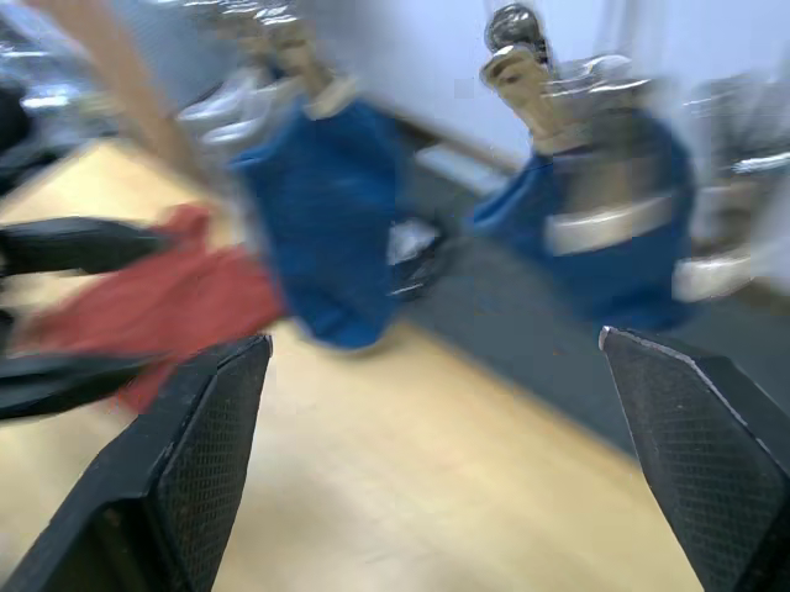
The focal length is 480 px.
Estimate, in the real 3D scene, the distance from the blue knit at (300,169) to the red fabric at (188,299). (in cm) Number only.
22.1

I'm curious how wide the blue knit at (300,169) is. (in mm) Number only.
86

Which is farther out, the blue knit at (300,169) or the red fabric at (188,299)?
red fabric

